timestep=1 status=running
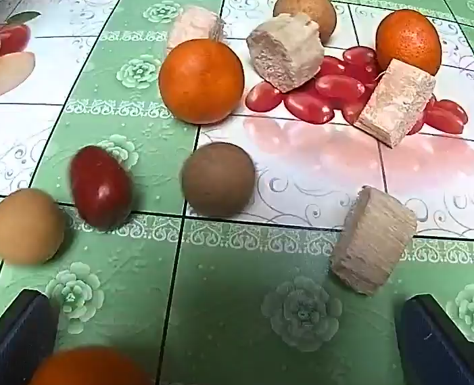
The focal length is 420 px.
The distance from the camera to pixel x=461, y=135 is 0.155 meters.
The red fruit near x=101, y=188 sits 0.118 meters from the camera.
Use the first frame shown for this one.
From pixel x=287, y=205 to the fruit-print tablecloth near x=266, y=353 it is 0.049 meters.
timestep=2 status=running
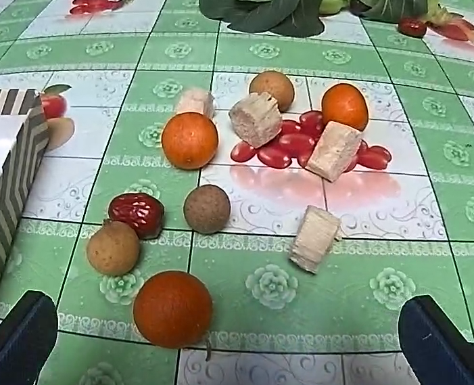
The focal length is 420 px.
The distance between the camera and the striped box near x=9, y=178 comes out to 0.185 meters.
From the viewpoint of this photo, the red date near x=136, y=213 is 0.189 meters away.
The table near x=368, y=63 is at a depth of 0.312 meters.
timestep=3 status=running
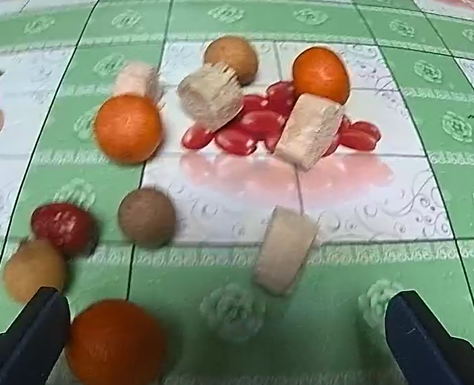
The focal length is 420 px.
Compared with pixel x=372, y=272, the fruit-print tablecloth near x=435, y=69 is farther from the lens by 0.083 meters.
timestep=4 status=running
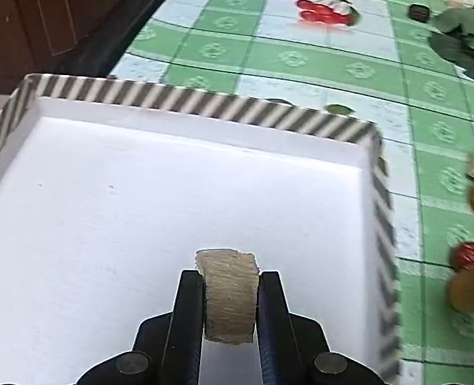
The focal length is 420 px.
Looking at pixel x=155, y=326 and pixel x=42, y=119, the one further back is pixel x=42, y=119.
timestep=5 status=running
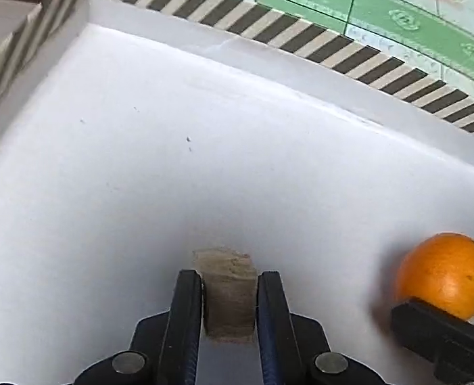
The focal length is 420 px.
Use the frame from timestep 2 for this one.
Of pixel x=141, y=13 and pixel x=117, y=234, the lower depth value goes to pixel x=117, y=234.
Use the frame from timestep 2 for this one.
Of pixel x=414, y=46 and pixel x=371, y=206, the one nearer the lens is pixel x=371, y=206.
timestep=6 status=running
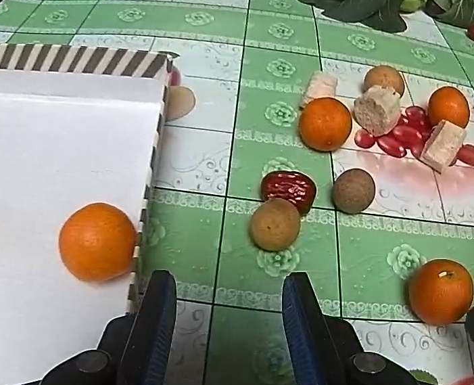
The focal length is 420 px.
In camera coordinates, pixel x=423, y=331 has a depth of 0.176 meters.
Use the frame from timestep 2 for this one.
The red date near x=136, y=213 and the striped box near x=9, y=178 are 0.068 meters apart.
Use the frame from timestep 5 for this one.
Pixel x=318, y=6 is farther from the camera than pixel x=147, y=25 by 0.065 meters.
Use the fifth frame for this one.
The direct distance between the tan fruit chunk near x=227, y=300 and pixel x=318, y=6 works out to 0.206 meters.
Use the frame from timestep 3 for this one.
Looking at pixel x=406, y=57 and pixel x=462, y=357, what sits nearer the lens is pixel x=462, y=357.
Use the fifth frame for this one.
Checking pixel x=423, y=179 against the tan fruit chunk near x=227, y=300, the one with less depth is the tan fruit chunk near x=227, y=300.
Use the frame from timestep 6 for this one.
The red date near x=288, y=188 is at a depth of 0.201 meters.
